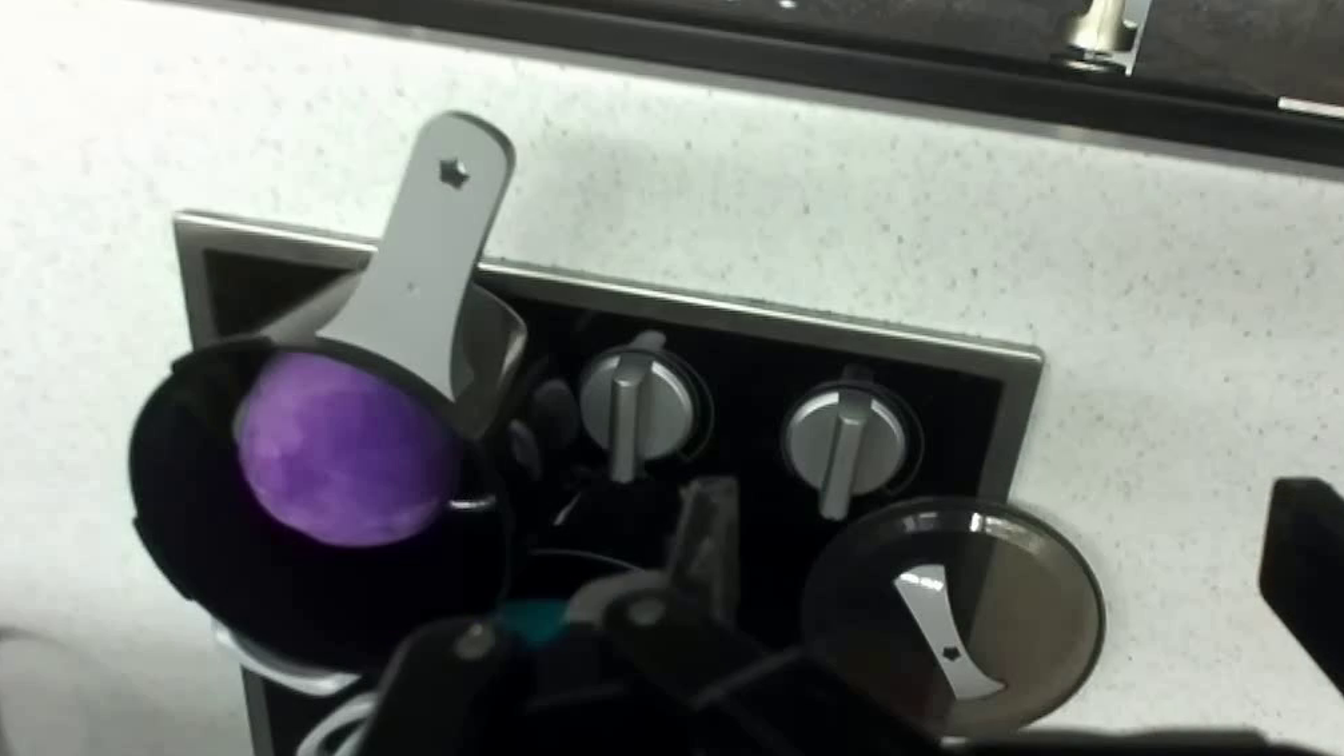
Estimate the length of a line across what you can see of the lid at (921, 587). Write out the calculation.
True span ≈ 11.2 cm
Edge pixels: (835, 535), (1082, 684)
Span in pixels = √((1082 - 835)² + (684 - 535)²) = 288 px
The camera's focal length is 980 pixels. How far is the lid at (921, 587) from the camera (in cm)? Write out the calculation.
Distance from the camera = focal length × true span / span in pixels = 980 × 11.2 / 288 = 38.1 cm
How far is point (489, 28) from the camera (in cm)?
43.1
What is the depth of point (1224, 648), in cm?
37.4
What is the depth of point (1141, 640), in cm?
37.6
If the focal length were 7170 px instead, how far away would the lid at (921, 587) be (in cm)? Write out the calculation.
Distance from the camera = focal length × true span / span in pixels = 7170 × 11.2 / 288 = 278.8 cm
